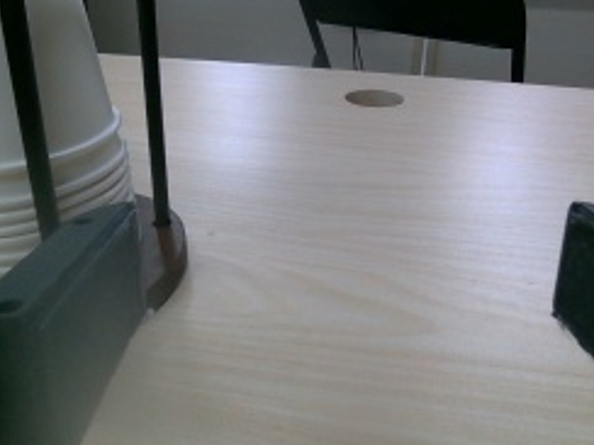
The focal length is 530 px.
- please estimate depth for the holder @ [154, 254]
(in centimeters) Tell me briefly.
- Looking through the camera, the holder @ [154, 254] is about 22.1 cm away.
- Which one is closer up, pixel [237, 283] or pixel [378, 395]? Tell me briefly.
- The nearer to the camera, of pixel [237, 283] and pixel [378, 395], is pixel [378, 395].
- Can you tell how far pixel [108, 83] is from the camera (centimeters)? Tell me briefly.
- Pixel [108, 83] lies at roughly 47.5 cm from the camera.
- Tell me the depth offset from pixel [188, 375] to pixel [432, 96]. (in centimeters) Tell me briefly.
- With pixel [188, 375] set to zero depth, pixel [432, 96] sits at 27.0 cm.
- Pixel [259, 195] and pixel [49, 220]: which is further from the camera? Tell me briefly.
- Checking pixel [259, 195] against pixel [49, 220], the farther from the camera turns out to be pixel [259, 195].
